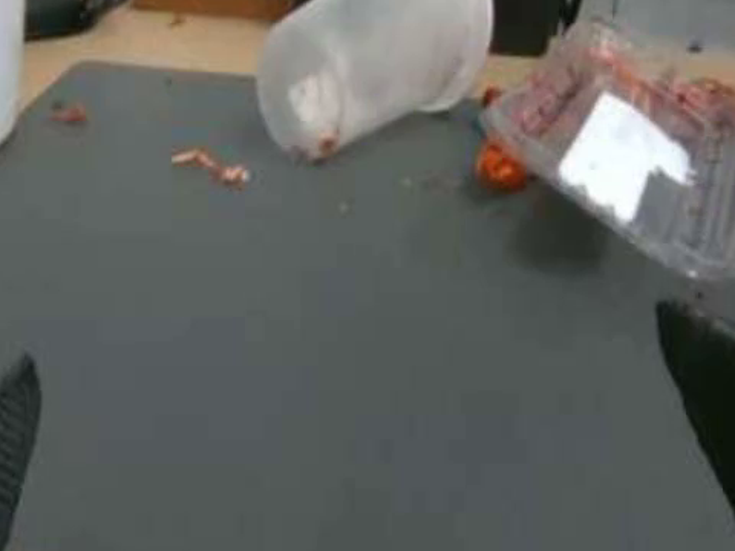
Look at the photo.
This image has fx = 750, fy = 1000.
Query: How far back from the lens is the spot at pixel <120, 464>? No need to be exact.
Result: Its depth is about 20 centimeters.
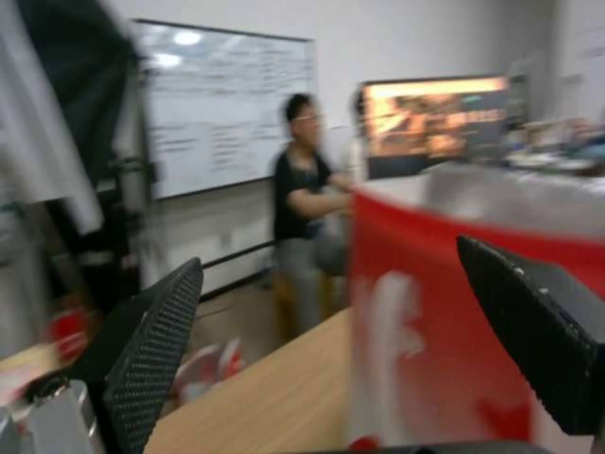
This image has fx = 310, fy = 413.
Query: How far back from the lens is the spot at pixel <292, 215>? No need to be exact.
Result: Its depth is about 168 centimeters.
